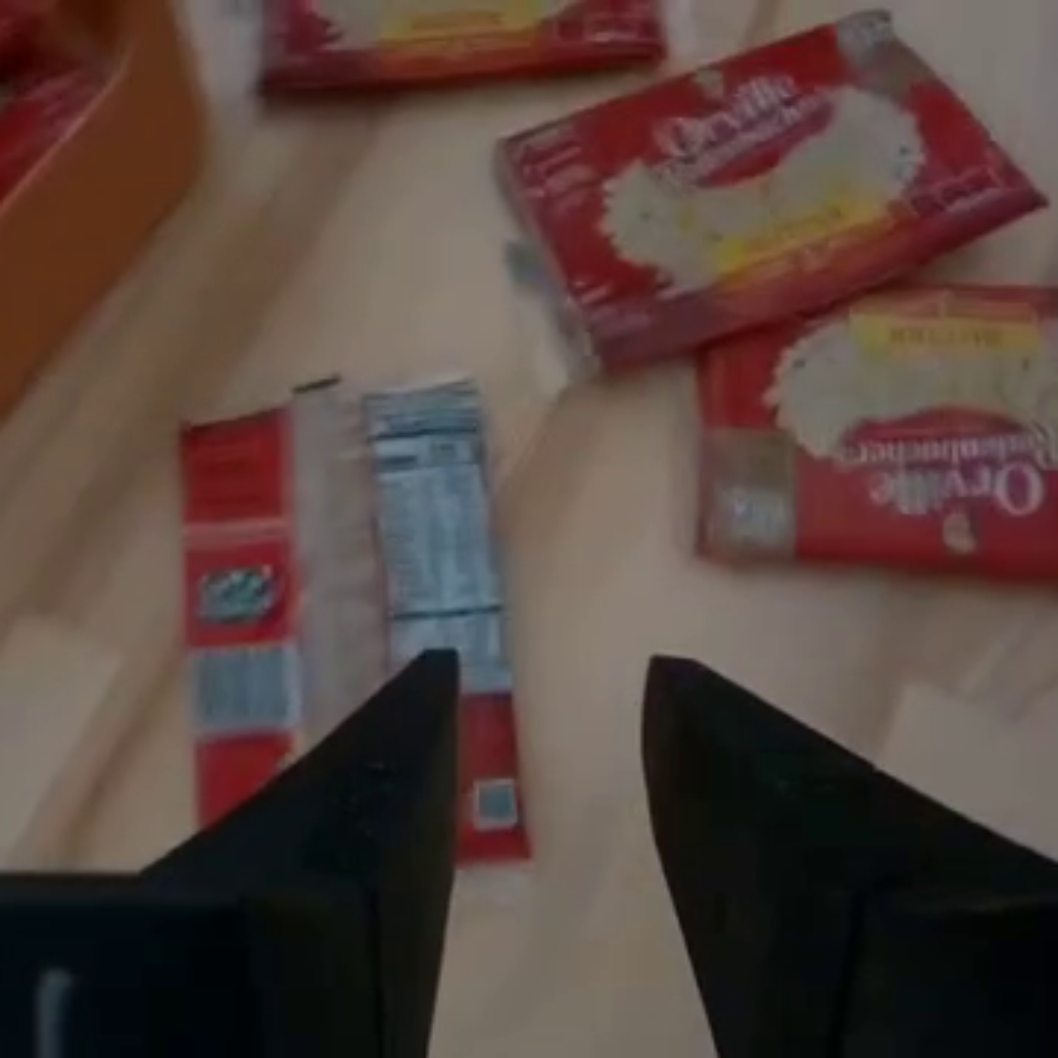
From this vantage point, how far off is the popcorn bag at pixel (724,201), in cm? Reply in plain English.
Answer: About 33.4 centimetres.
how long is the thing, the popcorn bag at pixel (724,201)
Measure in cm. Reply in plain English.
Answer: Around 16.0 centimetres, longest side.
